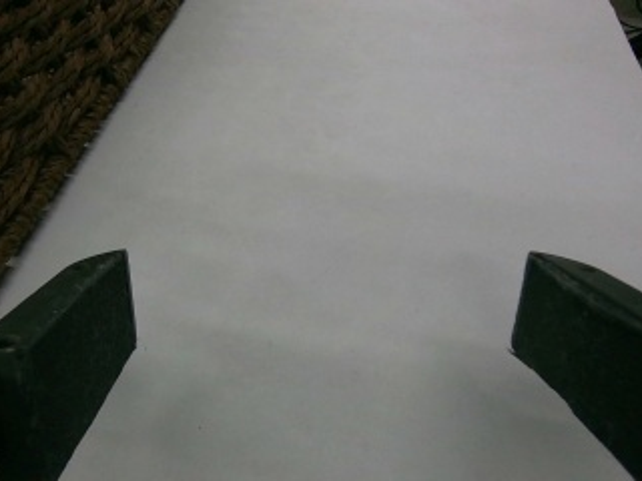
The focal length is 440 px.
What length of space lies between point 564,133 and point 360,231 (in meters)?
0.088

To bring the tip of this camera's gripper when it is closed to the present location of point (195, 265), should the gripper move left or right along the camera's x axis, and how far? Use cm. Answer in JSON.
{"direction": "left", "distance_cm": 3.6}

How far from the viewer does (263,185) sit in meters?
0.146

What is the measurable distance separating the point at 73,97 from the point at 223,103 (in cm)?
5.5

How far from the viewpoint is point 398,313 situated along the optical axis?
0.118 m

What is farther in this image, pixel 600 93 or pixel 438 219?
pixel 600 93

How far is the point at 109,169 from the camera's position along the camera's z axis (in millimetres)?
150

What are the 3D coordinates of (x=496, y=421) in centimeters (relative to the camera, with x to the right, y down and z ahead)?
(4.0, 4.2, 10.3)

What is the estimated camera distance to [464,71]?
18.7 cm

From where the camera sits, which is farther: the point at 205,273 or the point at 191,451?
the point at 205,273

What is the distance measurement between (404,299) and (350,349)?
0.021 metres

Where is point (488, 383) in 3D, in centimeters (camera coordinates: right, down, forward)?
(4.0, 3.4, 10.8)

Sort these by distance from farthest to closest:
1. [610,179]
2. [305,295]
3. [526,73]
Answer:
[526,73], [610,179], [305,295]

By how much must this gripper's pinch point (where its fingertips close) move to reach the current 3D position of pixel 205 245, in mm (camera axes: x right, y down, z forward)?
(-34, -7, 18)

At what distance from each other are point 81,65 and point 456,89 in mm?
142

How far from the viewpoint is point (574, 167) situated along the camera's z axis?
15.3 centimetres

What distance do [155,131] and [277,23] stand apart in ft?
0.301

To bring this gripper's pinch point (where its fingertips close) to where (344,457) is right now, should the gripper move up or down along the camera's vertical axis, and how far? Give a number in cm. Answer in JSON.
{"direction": "down", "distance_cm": 4.0}

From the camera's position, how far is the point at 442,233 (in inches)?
5.33

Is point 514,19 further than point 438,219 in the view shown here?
Yes

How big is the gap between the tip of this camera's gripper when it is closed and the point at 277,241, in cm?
2.5

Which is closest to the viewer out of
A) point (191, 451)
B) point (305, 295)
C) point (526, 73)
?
point (191, 451)

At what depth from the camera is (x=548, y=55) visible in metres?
0.195

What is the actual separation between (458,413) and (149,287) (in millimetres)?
87

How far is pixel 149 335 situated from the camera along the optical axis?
0.112 m

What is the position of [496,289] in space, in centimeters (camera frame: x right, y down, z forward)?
(4.8, 1.4, 12.4)

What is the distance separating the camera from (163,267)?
0.126m
